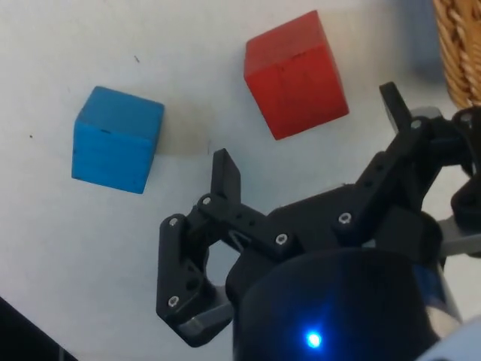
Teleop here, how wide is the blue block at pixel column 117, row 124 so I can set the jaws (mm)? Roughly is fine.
approx. 51 millimeters
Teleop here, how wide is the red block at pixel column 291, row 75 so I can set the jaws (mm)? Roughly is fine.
approx. 49 millimeters
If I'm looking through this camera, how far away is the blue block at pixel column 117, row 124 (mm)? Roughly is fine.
approx. 298 millimeters
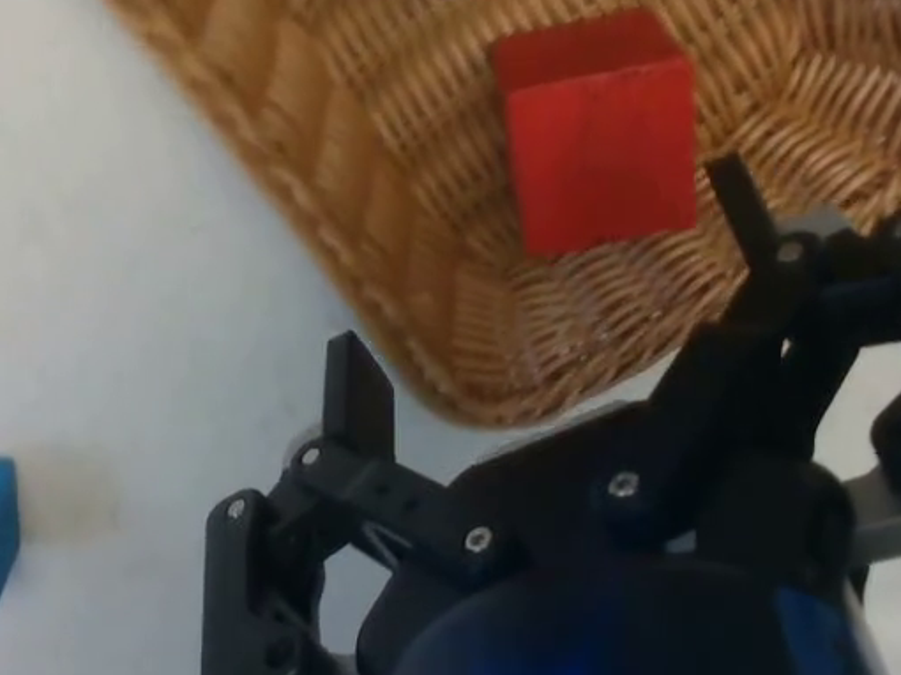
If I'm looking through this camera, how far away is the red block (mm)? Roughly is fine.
approx. 285 millimeters
